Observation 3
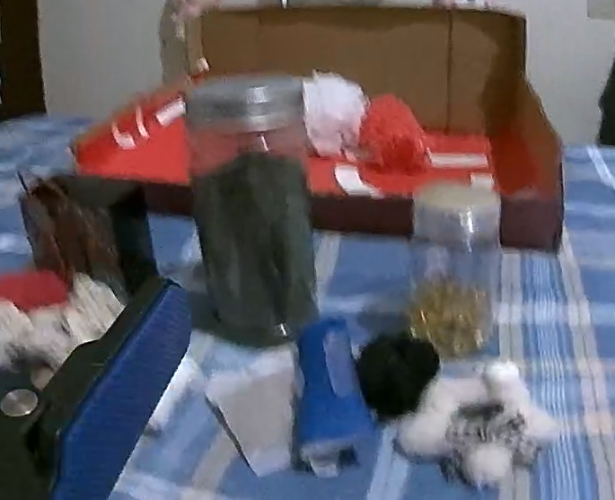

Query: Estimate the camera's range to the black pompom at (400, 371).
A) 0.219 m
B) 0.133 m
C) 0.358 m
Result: A)
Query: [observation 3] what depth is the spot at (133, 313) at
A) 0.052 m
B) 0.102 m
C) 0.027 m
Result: B)
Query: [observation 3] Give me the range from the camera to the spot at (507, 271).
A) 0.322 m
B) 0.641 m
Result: A)
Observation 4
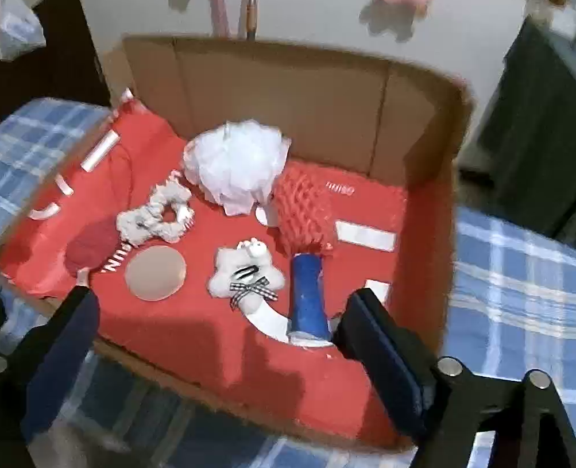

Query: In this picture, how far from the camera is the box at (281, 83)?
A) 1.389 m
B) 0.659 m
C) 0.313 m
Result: C)
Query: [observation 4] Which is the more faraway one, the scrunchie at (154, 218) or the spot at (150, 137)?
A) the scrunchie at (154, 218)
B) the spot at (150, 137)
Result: B)
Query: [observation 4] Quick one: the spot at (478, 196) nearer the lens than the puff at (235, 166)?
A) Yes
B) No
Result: B)
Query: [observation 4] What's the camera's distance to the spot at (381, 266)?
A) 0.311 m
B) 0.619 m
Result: A)
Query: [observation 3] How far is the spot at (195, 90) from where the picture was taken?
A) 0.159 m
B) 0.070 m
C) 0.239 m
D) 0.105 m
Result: C)
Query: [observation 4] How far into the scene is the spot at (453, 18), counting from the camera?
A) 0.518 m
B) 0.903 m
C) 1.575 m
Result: B)
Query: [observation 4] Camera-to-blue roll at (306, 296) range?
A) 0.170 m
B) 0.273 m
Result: B)
